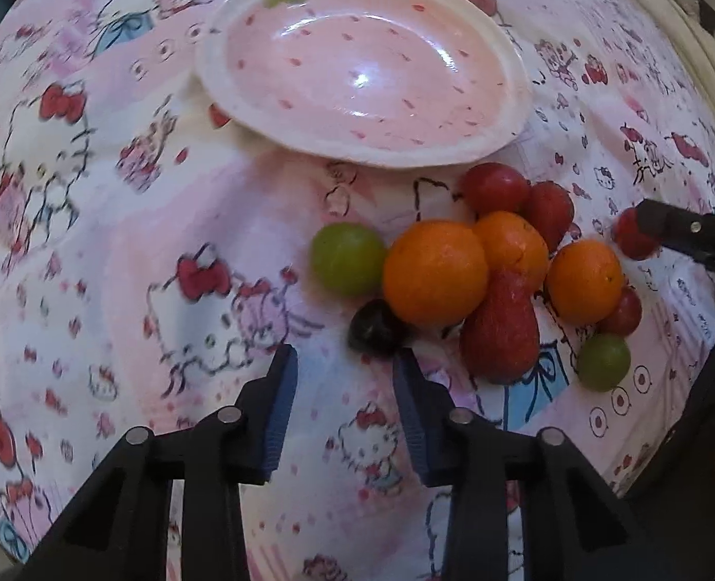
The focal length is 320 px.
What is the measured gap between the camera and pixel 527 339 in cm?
10.6

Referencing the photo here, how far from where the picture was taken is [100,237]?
0.368 feet

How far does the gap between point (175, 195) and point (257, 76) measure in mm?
83

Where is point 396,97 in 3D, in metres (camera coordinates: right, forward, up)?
(0.023, 0.156, 0.110)

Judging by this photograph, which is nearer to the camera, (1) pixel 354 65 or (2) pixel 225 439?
(2) pixel 225 439

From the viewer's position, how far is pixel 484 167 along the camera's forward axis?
141 mm

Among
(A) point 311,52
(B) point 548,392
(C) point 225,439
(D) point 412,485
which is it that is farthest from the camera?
(A) point 311,52

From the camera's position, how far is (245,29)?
0.137 metres

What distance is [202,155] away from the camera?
126mm

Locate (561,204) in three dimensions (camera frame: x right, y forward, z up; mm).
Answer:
(111, 141, 45)

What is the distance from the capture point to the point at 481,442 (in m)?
0.068

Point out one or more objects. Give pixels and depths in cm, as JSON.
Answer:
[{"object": "green grape", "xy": [348, 258], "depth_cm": 12.3}, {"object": "largest orange", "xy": [434, 273], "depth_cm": 10.3}, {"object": "pink Hello Kitty bedsheet", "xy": [146, 264], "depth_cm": 11.4}, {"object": "red strawberry", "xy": [553, 212], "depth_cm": 14.1}, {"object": "pink strawberry-patterned bowl", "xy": [362, 74], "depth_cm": 15.6}, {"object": "dark grape", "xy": [373, 329], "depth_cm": 12.6}]

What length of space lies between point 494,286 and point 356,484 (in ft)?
0.300

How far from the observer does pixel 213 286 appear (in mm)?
123

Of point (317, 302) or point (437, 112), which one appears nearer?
point (317, 302)

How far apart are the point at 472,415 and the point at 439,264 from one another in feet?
0.163

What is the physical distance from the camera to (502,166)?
5.56 inches

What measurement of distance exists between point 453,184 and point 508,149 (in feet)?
0.149
